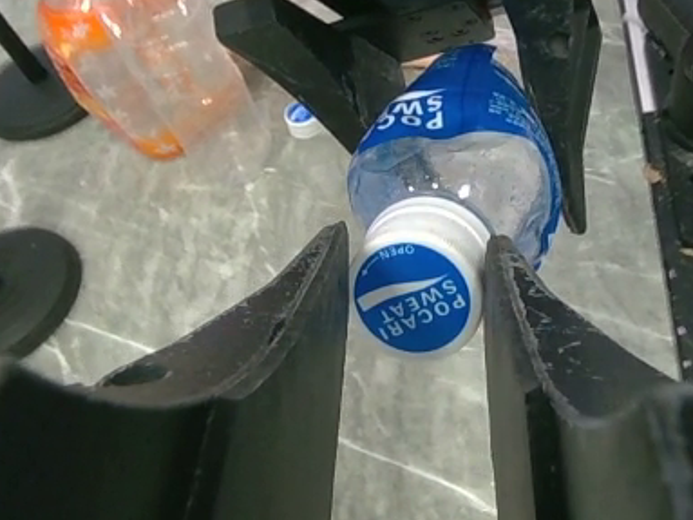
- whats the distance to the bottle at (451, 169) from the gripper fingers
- 3 centimetres
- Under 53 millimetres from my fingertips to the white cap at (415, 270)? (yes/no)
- yes
